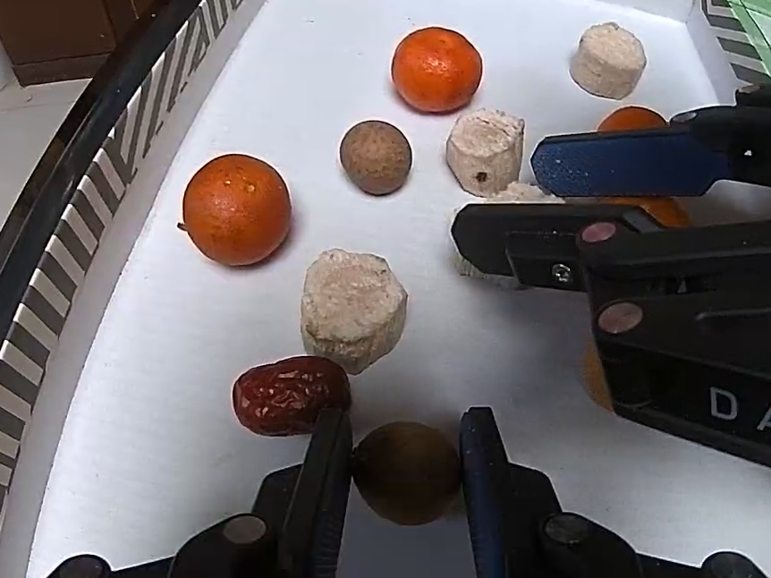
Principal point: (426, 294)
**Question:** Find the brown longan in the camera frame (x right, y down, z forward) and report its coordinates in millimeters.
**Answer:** (0, 40, 113)

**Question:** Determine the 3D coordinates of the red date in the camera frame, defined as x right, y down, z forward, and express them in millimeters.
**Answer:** (-27, 27, 125)

